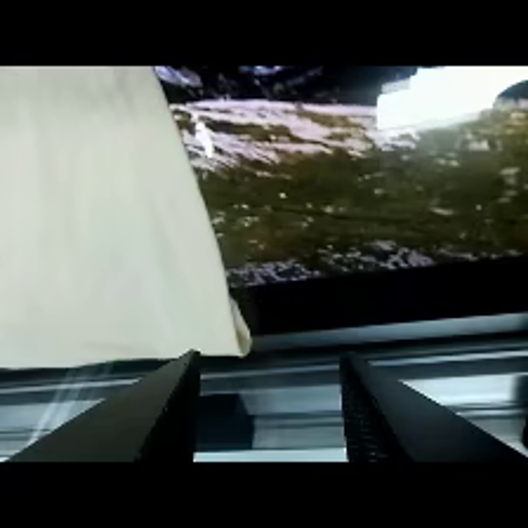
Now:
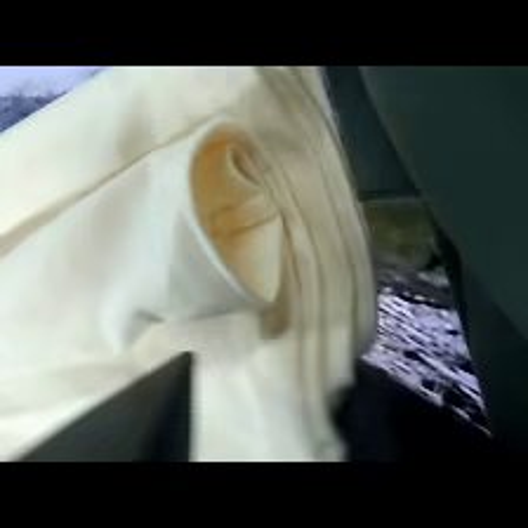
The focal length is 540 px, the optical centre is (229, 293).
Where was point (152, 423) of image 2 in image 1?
on the gripper
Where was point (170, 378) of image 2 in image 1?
on the gripper
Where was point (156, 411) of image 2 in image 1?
on the gripper
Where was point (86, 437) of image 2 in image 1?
on the gripper
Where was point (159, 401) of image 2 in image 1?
on the gripper
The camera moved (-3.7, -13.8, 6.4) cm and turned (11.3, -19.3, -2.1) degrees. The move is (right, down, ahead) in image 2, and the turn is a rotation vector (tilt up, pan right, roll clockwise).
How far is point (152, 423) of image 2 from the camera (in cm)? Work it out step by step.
Same point in image 1: it moves with the camera, so can't triangulate
Depth by eye ≈ 12.7 cm
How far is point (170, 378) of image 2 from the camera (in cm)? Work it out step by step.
Same point in image 1: it moves with the camera, so can't triangulate
Depth by eye ≈ 14.5 cm
